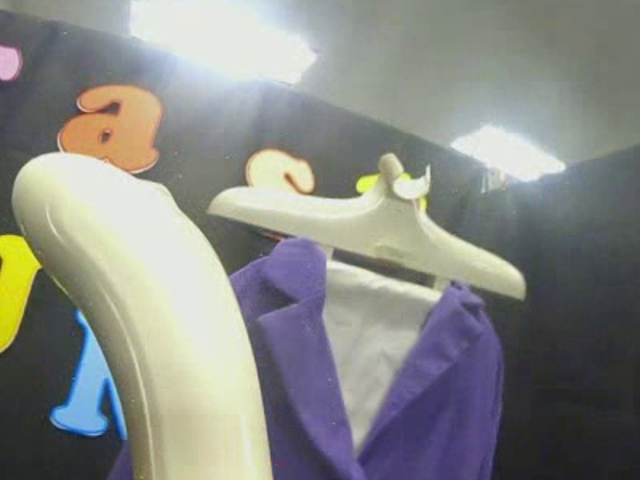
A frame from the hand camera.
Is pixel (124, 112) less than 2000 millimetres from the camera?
yes

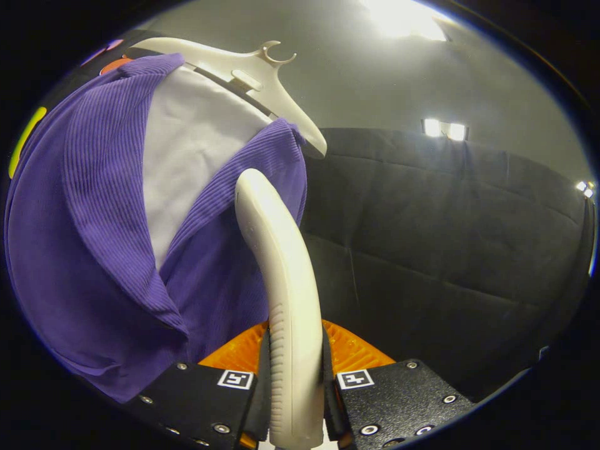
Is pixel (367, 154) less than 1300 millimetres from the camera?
yes

